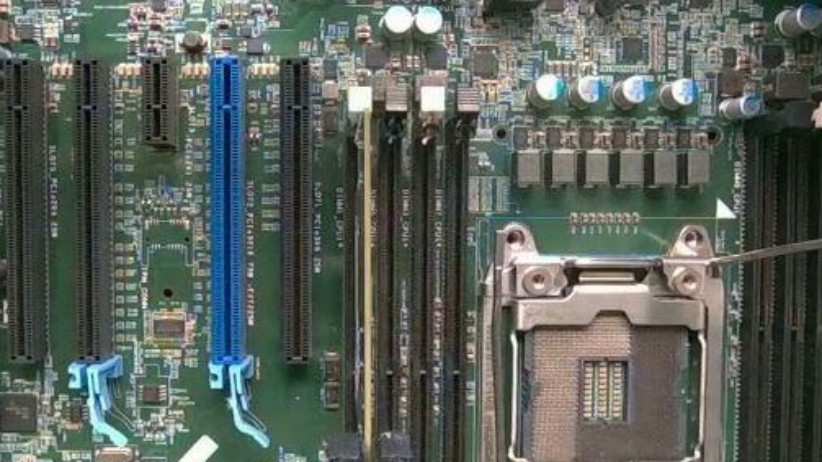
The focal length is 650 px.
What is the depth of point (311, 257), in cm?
19.6
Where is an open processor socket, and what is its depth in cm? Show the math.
Pixel: (602, 384)
Opposite edges: (481, 386), (723, 386)
Apparent span = 723 - 481 = 242 px
Physical span ≈ 7.6 cm
Depth = focal length × physical span / apparent span = 650 × 7.6 / 242 = 20.4 cm
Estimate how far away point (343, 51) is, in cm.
19.7
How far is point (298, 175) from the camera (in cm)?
19.4
